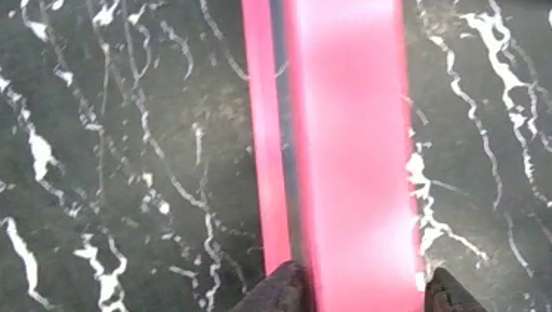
how far away is point (512, 292) from the camera in this shot
Reply in plain English.
=> Point (512, 292) sits about 45.6 centimeters away.
please estimate depth for point (73, 176)
Reply in plain English.
=> Its depth is about 44.2 centimeters.
Range to point (466, 148)? Reply in plain English.
=> Somewhere near 45.6 centimeters.
Depth of point (446, 87) from the viewer? Reply in plain English.
=> About 45.6 centimeters from the camera.
Give me the depth of point (0, 250). Reply in plain English.
=> 43.9 centimeters.
Estimate the distance from the camera to point (141, 201). Reply in plain English.
=> 44.4 centimeters.
Would you say point (96, 61) sits under 60 centimeters away from the camera? True or false?
=> true
